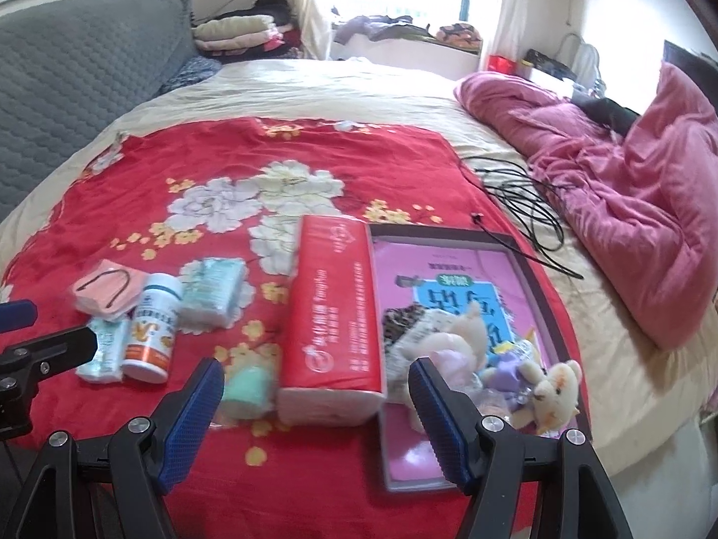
**Set the gripper width for the red tissue pack: how wide is it?**
7.1 cm.

**Is the shallow box nearer to the camera than the green sponge, or the other way round?**
The green sponge.

**Could you figure out which of the white bottle and the red floral blanket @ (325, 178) is farther away?**
The red floral blanket.

